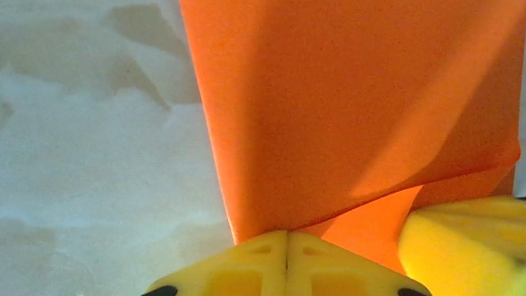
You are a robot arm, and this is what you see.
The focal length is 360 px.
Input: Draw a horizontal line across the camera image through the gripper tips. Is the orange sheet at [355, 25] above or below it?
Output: Above.
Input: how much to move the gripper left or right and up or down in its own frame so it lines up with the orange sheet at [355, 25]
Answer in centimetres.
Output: 1.6 cm to the right; 5.5 cm up.
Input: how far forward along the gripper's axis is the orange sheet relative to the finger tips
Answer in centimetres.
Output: Around 1.5 cm.
